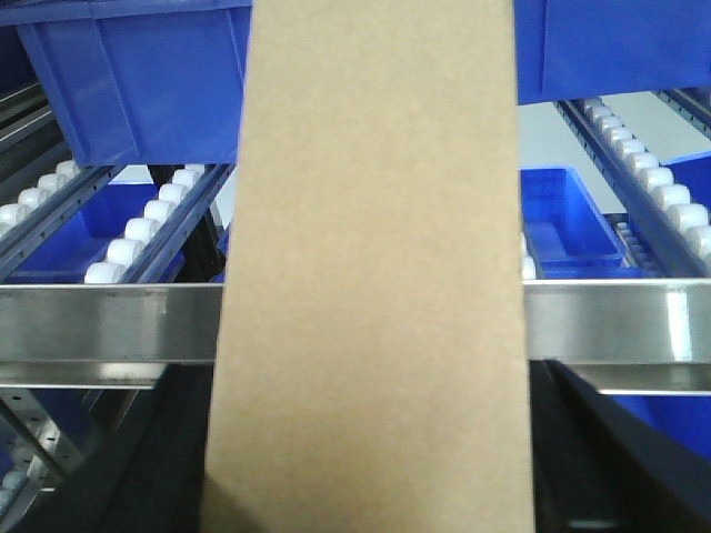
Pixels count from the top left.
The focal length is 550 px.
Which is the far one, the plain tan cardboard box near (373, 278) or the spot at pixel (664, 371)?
The spot at pixel (664, 371).

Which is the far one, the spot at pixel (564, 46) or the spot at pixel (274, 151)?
The spot at pixel (564, 46).

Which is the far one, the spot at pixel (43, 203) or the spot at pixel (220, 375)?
The spot at pixel (43, 203).

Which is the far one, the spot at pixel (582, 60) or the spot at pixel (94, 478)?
The spot at pixel (582, 60).

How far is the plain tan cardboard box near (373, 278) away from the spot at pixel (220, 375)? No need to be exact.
3 cm.

